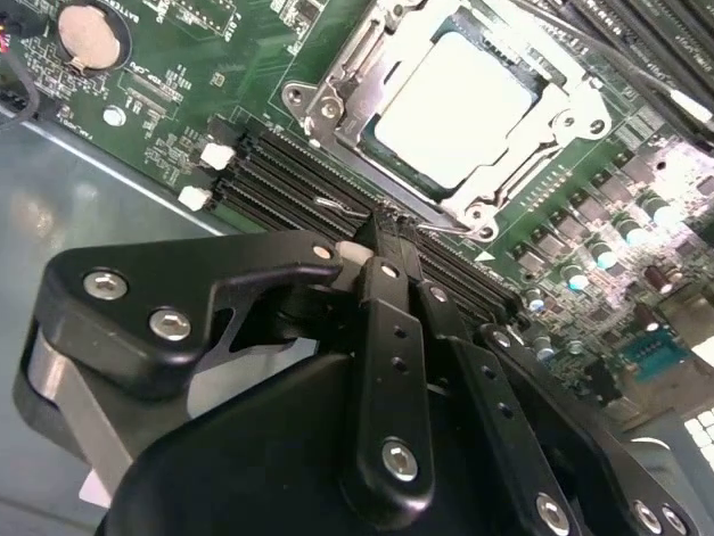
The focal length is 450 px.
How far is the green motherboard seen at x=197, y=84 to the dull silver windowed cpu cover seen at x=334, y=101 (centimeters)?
5.0 cm.
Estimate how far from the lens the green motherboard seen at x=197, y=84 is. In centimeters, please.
16.0 cm.
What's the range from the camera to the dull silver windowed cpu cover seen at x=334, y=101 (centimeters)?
15.5 cm.
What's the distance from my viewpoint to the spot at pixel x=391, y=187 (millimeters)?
178 mm.
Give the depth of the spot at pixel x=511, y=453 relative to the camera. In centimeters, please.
7.2 cm.
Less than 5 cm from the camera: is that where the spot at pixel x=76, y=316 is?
No.
